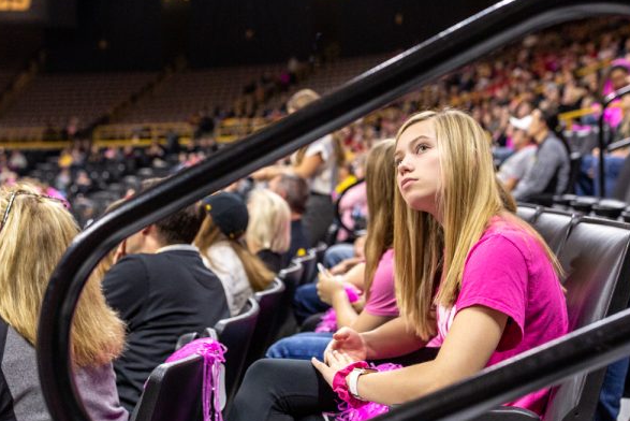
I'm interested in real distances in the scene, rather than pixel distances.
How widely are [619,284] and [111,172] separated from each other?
1397cm

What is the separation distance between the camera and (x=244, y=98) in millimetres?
18752

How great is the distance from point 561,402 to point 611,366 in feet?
2.29

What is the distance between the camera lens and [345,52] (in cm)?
1840

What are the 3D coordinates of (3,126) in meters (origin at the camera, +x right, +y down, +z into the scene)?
(-6.87, -1.86, 19.86)

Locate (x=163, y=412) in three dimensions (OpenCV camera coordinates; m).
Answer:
(-0.26, 0.34, 1.54)

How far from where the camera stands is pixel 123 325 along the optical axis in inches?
74.8

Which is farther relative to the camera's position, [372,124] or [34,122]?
[34,122]

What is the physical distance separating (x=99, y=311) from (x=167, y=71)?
65.5 feet

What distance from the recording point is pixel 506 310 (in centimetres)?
151

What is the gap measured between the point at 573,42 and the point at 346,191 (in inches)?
387

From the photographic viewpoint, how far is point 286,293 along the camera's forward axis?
3187 millimetres

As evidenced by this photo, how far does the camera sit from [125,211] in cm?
94

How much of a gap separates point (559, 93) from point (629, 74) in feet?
4.44

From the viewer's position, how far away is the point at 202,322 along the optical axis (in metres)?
2.50

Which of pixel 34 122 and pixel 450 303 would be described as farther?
pixel 34 122

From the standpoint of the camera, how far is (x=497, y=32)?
0.93 m

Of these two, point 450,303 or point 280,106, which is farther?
point 280,106

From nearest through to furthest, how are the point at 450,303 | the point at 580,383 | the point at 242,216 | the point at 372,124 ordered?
1. the point at 580,383
2. the point at 450,303
3. the point at 242,216
4. the point at 372,124

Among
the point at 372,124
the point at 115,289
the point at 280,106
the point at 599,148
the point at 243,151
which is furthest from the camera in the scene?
the point at 280,106

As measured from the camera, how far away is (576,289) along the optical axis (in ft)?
5.75

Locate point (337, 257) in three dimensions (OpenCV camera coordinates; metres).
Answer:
(0.11, 0.23, 4.50)

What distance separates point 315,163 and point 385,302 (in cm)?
240
